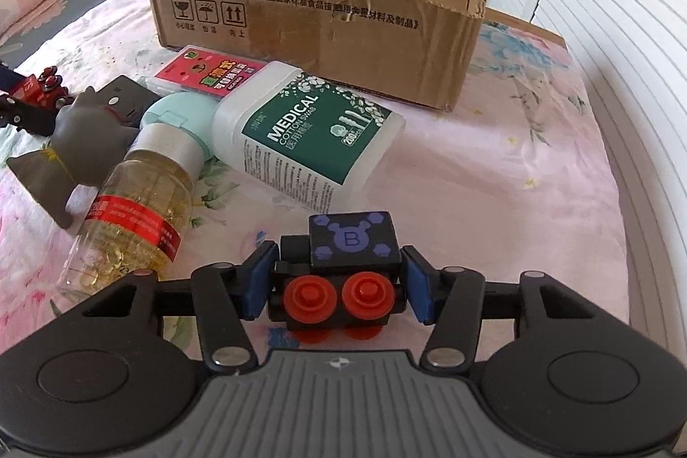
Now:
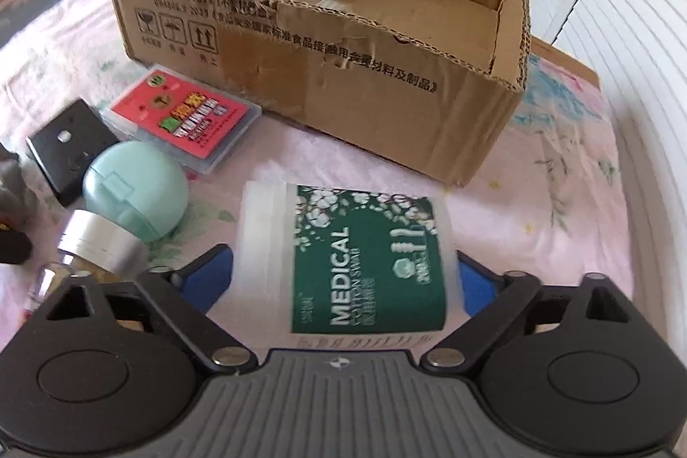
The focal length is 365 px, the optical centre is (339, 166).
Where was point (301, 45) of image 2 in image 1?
[315, 7]
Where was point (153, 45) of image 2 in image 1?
[187, 28]
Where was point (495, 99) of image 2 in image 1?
[461, 26]
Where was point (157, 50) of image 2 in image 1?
[191, 33]
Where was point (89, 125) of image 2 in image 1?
[136, 89]
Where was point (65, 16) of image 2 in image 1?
[91, 24]
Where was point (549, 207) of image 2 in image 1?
[527, 127]
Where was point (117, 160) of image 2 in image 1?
[170, 103]
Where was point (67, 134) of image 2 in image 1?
[115, 99]
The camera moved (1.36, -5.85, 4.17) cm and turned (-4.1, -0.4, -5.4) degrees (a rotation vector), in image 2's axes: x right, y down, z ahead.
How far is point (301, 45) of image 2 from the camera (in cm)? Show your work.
Match in image 1: (315, 7)
Lens distortion: too large to triangulate
Depth by eye ≈ 16.3 cm
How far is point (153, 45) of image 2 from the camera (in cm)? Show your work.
Match in image 1: (187, 28)
Lens distortion: too large to triangulate
Depth by eye ≈ 20.5 cm
